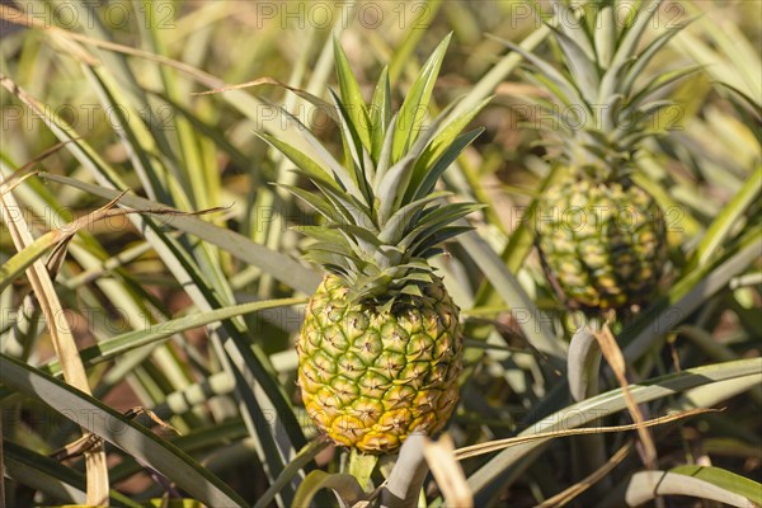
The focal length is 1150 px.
Question: What's your best estimate of how long the pineapple at [379, 268] is (millimeters)? Digits only.
Answer: 267

Question: For a two-finger grasp, how wide is the yellow-green pineapple rind at [379, 366] (millimeters)? Digits only.
Answer: 118

Question: Before I do anything, I need to know how wide the pineapple crown leaves at [380, 183] is. (Unit: millimeters) Digits only.
Answer: 163

